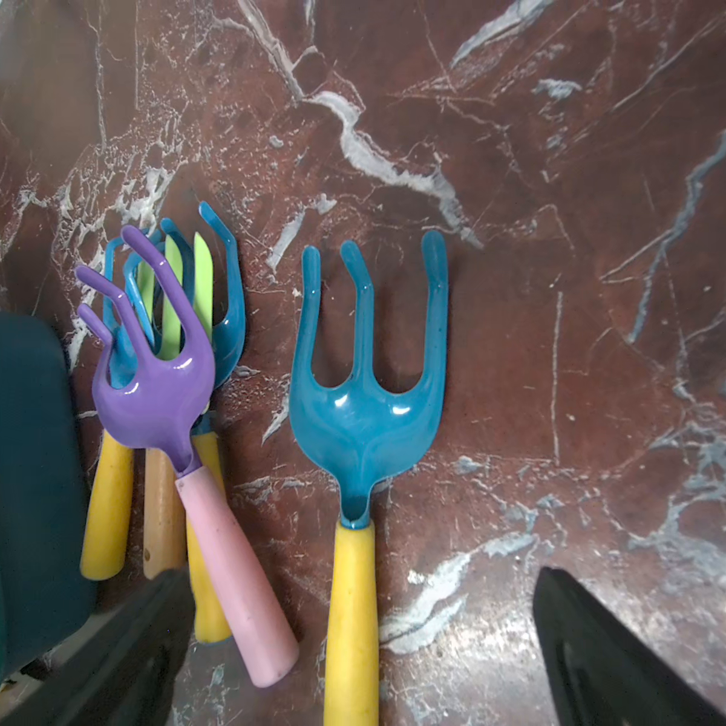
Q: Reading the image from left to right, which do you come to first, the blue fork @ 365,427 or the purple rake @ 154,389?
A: the purple rake
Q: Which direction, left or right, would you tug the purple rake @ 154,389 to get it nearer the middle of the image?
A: right
